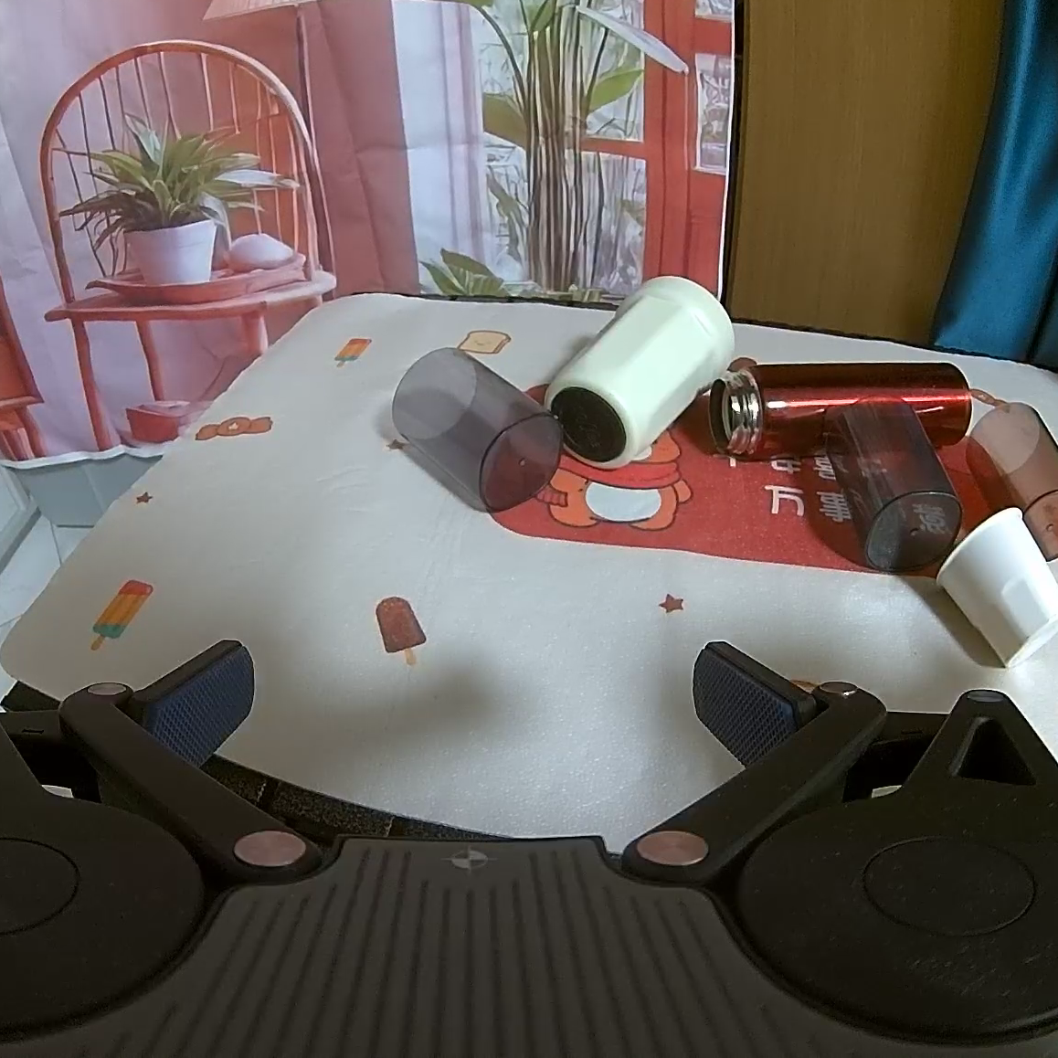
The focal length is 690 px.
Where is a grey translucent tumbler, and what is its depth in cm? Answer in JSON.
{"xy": [491, 441], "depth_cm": 37.7}
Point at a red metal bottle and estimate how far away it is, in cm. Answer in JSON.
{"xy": [766, 412], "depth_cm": 40.1}
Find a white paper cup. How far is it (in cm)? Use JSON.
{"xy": [999, 577], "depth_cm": 27.5}
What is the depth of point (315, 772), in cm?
28.0
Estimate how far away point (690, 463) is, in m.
0.44
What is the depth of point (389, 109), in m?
0.71
